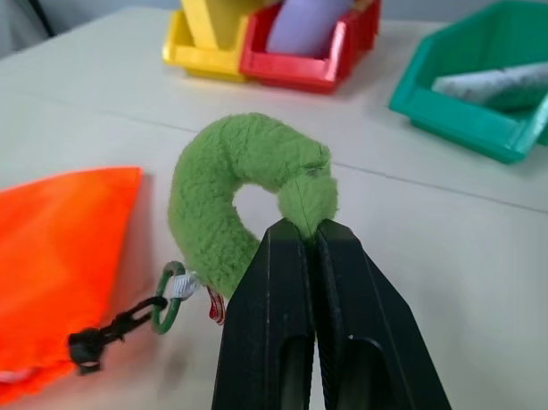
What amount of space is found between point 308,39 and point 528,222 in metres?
0.289

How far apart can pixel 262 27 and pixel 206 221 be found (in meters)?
0.402

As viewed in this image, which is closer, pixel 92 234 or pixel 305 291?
pixel 305 291

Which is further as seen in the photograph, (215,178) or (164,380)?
(164,380)

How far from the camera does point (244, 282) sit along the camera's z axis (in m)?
0.070

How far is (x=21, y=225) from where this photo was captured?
0.250m

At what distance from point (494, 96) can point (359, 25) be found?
6.73 inches

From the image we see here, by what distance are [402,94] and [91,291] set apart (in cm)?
29.3

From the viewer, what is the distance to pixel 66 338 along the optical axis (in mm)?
180

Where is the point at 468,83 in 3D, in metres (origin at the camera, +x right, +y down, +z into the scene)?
(0.187, -0.117, 0.342)

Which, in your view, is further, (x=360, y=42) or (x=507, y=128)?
(x=360, y=42)

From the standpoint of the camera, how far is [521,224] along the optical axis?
24.0 cm

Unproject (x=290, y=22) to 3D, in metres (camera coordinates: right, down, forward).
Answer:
(0.018, -0.202, 0.390)

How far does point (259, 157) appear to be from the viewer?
10.6 cm

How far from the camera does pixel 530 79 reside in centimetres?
34.0

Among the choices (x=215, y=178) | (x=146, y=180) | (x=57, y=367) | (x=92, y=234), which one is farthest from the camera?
(x=146, y=180)

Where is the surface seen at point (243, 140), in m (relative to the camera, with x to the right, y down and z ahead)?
(-0.009, -0.020, 0.109)

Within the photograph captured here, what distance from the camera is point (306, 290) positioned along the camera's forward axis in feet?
0.218

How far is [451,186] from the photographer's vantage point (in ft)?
0.899

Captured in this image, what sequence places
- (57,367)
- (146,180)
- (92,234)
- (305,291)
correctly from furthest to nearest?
(146,180) → (92,234) → (57,367) → (305,291)

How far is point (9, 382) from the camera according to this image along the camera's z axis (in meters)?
0.176

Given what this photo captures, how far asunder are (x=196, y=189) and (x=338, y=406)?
0.067 metres

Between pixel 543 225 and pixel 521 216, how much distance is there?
0.014 m
